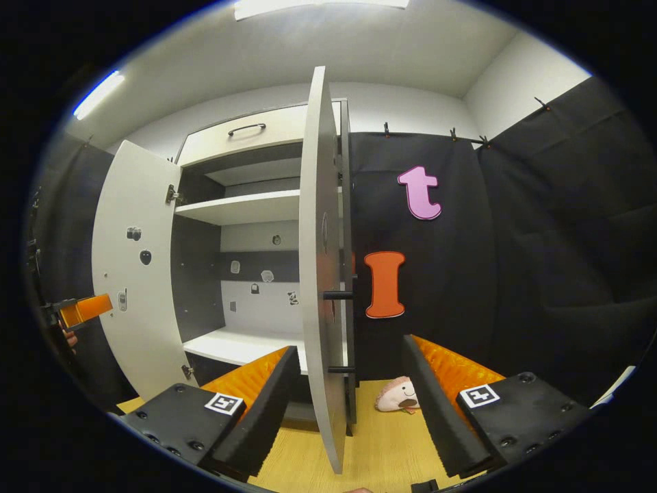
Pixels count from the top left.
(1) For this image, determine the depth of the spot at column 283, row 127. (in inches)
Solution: I'd estimate 18.6 in.
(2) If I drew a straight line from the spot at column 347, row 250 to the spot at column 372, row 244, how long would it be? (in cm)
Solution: Looks like 47.5 cm.
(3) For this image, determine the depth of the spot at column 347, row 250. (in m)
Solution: Approximately 0.409 m.
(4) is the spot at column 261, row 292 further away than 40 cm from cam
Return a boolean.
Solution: true
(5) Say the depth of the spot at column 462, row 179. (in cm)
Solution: Close to 82.6 cm.
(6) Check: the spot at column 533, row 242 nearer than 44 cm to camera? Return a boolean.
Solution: false
